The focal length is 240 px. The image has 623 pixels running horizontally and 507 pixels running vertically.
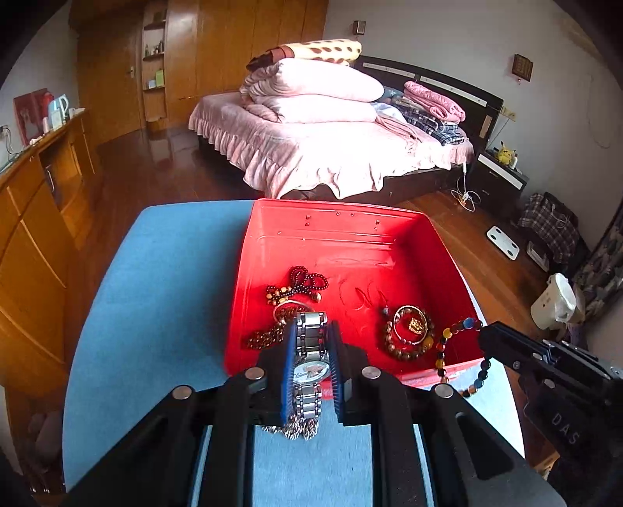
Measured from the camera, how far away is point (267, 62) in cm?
77.1

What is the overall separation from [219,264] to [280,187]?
25.06 inches

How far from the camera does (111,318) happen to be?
0.222 meters

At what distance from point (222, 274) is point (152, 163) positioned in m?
2.160

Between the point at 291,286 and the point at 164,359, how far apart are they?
0.568 feet

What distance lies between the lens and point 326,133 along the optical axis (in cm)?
89.8

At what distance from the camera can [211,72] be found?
2.085m

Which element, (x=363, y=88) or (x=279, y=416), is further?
(x=363, y=88)

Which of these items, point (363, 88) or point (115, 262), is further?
point (363, 88)

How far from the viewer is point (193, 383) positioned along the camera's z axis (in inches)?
7.79

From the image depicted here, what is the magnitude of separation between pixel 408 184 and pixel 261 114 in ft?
3.083

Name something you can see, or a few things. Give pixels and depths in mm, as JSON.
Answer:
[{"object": "blue mat", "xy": [163, 296], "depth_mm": 258}, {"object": "steel watch", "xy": [309, 359], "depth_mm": 119}]

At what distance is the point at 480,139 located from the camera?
1607mm

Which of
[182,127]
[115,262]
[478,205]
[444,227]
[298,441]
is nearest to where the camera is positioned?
[298,441]

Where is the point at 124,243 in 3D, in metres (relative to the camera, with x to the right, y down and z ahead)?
(-0.309, -0.037, 0.306)

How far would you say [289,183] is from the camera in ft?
2.804

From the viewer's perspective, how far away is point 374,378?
0.074 meters

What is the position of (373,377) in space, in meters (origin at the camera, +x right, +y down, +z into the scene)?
(0.021, 0.038, 0.074)
